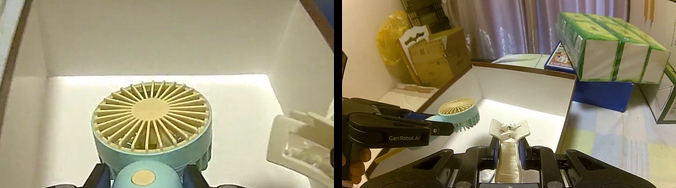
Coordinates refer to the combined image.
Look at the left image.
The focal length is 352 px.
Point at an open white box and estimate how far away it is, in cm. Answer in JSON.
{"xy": [157, 32], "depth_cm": 32.0}
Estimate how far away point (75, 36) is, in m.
0.314
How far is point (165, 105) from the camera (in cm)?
16.4
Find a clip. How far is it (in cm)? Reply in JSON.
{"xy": [322, 140], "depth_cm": 17.0}
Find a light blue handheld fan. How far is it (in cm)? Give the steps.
Location: (148, 145)
Endpoints: (93, 132), (210, 122)
Size in the image = sqrt((210 - 93)^2 + (132 - 122)^2) = 117 px
Actual size: about 5.2 cm
Depth = focal length * actual size / size in the image = 352 * 5.2 / 117 = 15.6 cm
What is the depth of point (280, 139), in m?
0.187
